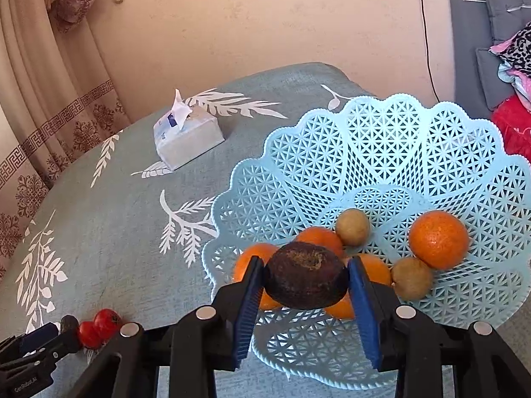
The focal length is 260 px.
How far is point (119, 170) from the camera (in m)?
0.401
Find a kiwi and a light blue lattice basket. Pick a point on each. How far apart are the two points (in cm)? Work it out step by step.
Kiwi: pixel (305, 275), depth ≈ 10.7 cm
Light blue lattice basket: pixel (394, 158), depth ≈ 21.6 cm
Gap across the image ≈ 10.4 cm
Depth gap = 21.6 − 10.7 = 10.9 cm
Straight-line distance = √(gap across the image² + depth gap²) = √(10.4² + 10.9²) = 15.1 cm
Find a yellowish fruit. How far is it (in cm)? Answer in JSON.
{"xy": [411, 275], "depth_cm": 13.2}
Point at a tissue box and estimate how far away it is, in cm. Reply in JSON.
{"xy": [179, 142], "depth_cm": 32.4}
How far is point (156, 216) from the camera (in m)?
0.275
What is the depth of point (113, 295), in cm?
20.3
